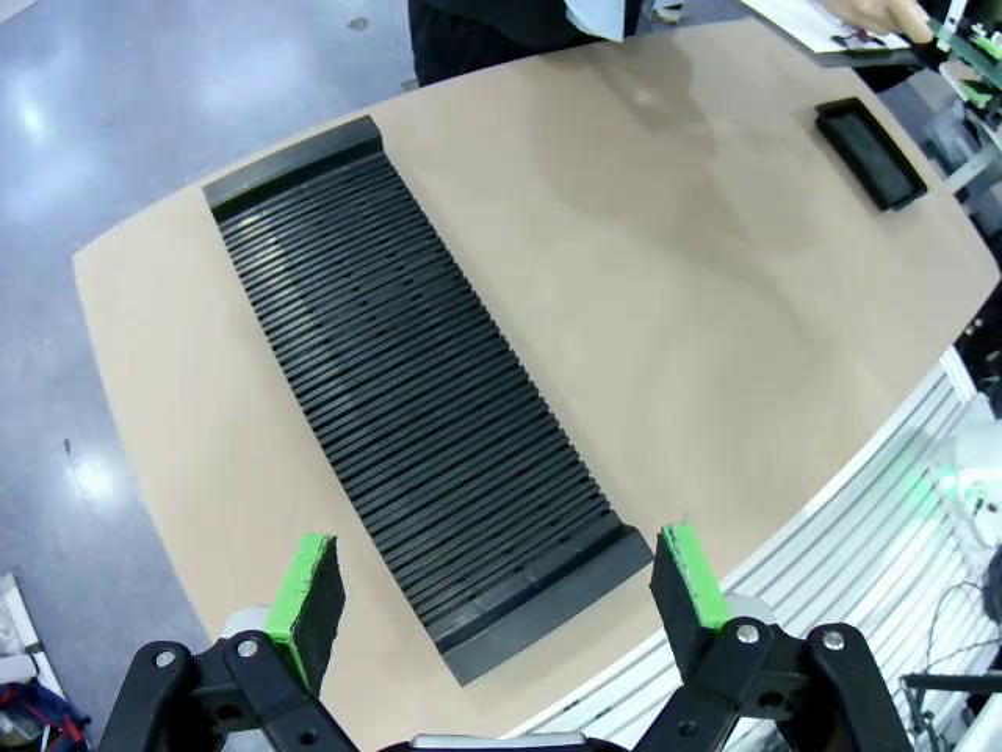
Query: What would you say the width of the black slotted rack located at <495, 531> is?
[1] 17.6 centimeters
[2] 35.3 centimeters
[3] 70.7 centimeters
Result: 1
